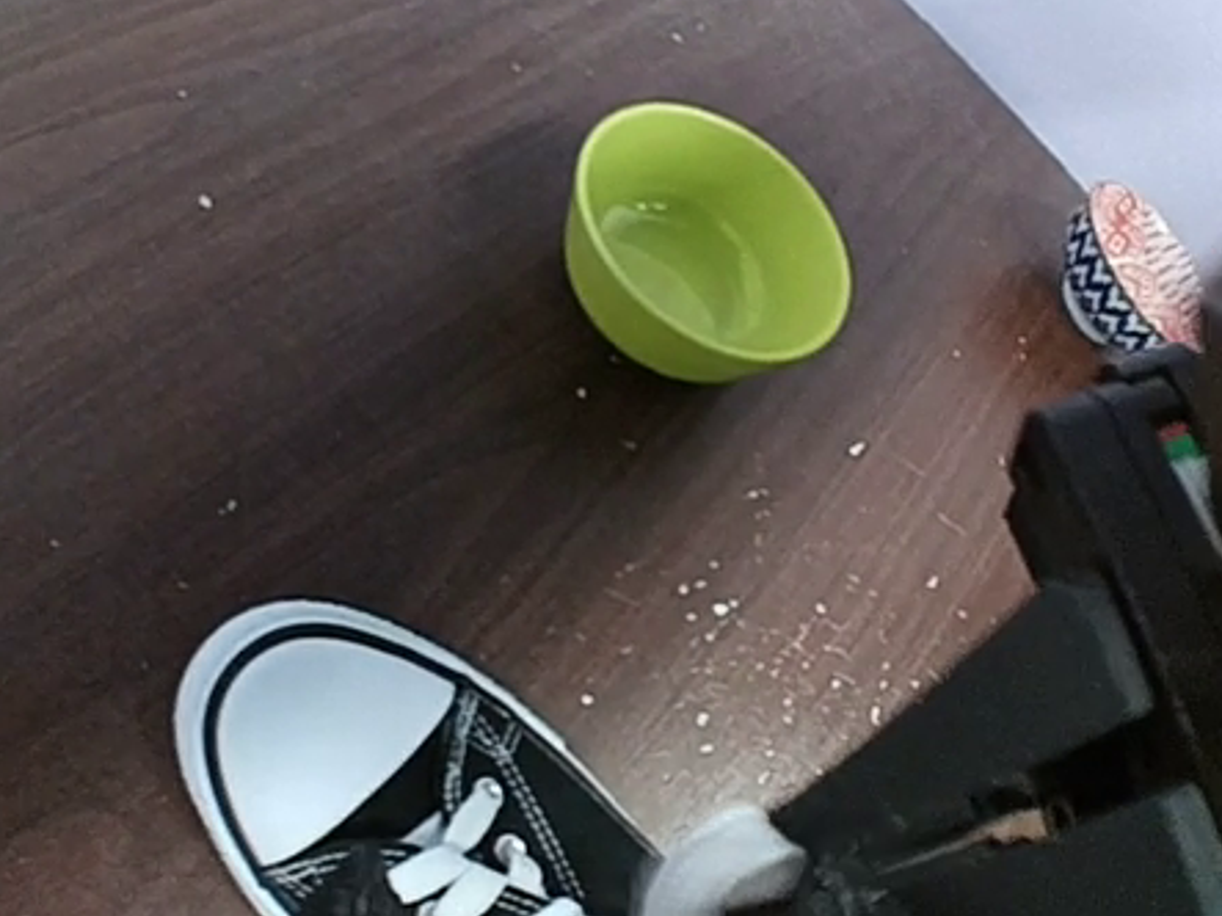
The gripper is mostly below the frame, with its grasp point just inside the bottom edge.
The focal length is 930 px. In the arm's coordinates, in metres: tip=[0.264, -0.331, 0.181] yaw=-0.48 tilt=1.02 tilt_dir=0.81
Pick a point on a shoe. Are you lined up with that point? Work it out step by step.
Shoe: pixel (335, 732)
Going straight down, the gripper lands at: (354, 893)
Error right in the image ≈ -0.014 m
Error up in the image ≈ 0.039 m
Image right, in the arm's axes = (cos(yaw), sin(yaw)) = (cos(-0.48), sin(-0.48)) = (0.887, -0.462)
Image up, in the arm's axes = (-sin(yaw), cos(yaw)) = (0.462, 0.887)
Move = error right * image right + error up * image up = -0.014 * (0.887, -0.462) + 0.039 * (0.462, 0.887) = (0.006, 0.041) m
Goal = tip + move = (0.264, -0.331) + (0.006, 0.041) = (0.270, -0.290) m
Distance to move = sqrt(0.006^2 + 0.041^2) = 0.041 m
Lined up (within 0.02 m)? 0.041 >= 0.02, so no
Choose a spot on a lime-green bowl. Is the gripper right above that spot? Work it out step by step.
Lime-green bowl: pixel (702, 249)
Going straight down, the gripper lands at: (354, 893)
Error right in the image ≈ 0.109 m
Error up in the image ≈ 0.245 m
Image right, in the arm's axes = (cos(yaw), sin(yaw)) = (cos(-0.48), sin(-0.48)) = (0.887, -0.462)
Image up, in the arm's axes = (-sin(yaw), cos(yaw)) = (0.462, 0.887)
Move = error right * image right + error up * image up = 0.109 * (0.887, -0.462) + 0.245 * (0.462, 0.887) = (0.210, 0.167) m
Goal = tip + move = (0.264, -0.331) + (0.210, 0.167) = (0.474, -0.164) m
Distance to move = sqrt(0.210^2 + 0.167^2) = 0.268 m
Lined up (within 0.02 m)? 0.268 >= 0.02, so no
